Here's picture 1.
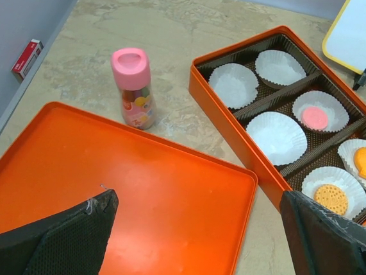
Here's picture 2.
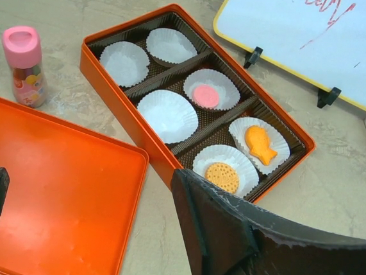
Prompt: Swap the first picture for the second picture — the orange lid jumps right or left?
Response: left

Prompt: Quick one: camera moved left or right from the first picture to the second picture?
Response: right

